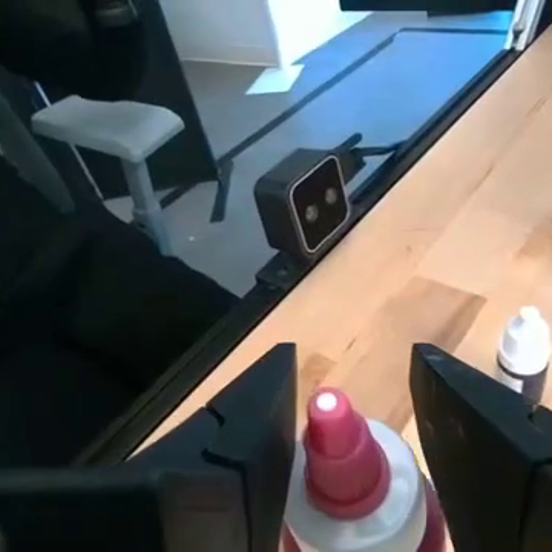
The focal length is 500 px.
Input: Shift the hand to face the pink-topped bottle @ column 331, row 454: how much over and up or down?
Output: Jog 0.7 centimeters to the left and 0.1 centimeters down.
